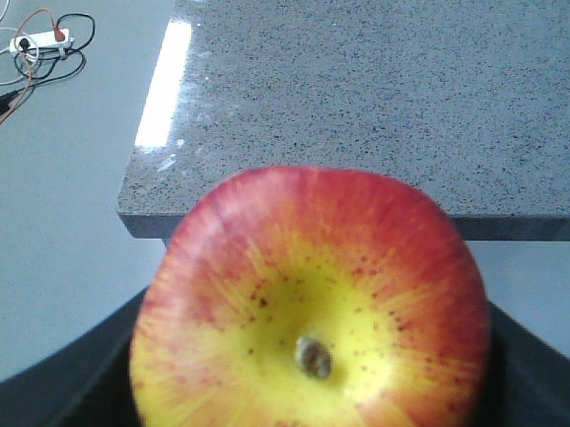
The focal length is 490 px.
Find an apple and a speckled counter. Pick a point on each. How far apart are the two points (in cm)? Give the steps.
Apple: pixel (312, 309), depth ≈ 8.3 cm
Speckled counter: pixel (393, 91), depth ≈ 47.4 cm
Gap in the image plane ≈ 14.3 cm
Depth gap = 47.4 - 8.3 = 39.1 cm
Total distance = √(gap in the image plane² + depth gap²) = √(14.3² + 39.1²) = 41.6 cm
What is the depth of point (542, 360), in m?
0.08
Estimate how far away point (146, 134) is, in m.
0.44
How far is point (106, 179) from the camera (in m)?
1.49
